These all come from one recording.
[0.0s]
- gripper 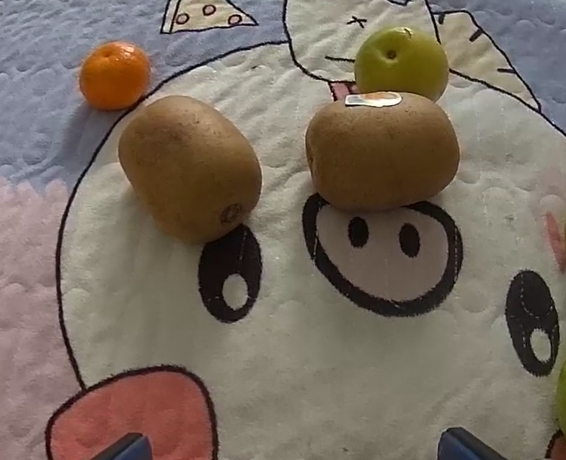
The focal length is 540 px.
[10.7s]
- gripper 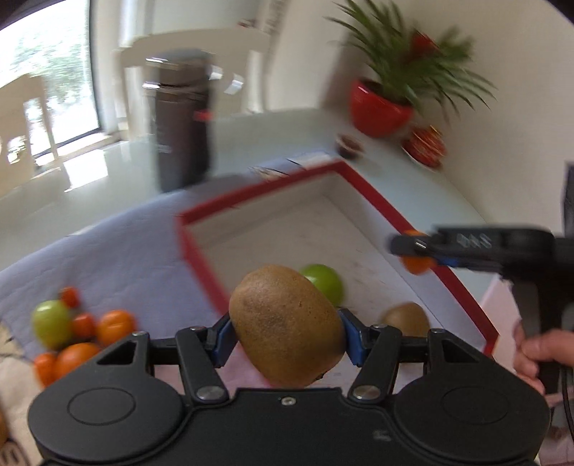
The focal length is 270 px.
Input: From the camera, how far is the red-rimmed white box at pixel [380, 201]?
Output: 29.9 centimetres
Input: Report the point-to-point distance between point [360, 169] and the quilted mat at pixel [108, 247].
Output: 43.0 centimetres
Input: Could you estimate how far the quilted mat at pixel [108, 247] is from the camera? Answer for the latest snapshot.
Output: 24.1 centimetres
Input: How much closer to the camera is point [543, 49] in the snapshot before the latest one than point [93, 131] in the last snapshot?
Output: 103.2 centimetres
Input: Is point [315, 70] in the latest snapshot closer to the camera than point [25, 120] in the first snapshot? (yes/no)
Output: No
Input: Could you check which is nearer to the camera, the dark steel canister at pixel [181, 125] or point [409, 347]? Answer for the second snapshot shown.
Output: Point [409, 347]
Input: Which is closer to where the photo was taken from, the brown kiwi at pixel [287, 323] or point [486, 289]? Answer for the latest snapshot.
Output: The brown kiwi at pixel [287, 323]
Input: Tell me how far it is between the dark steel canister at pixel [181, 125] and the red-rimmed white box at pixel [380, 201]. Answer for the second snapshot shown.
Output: 24.1 centimetres
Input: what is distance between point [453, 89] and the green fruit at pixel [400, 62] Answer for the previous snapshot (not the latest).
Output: 5.7 centimetres
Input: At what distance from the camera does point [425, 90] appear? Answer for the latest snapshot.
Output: 43.4 centimetres
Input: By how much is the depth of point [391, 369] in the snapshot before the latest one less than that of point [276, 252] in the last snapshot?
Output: 9.4 centimetres
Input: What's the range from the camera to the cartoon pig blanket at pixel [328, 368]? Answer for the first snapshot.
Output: 20.4 centimetres
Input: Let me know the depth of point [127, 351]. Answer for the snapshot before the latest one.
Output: 20.5 centimetres
